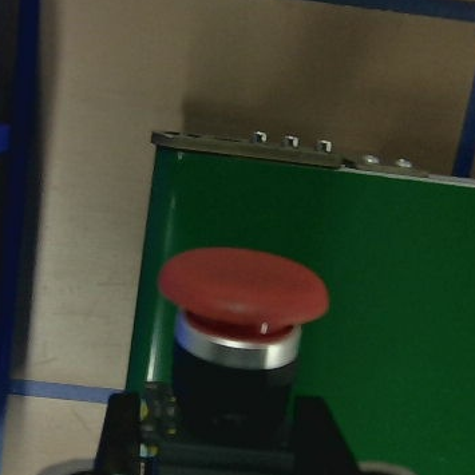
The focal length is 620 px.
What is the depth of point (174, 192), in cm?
26.9
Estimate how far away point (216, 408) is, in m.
0.136
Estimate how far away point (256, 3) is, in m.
0.319
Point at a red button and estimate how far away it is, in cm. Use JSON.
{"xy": [252, 292], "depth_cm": 13.1}
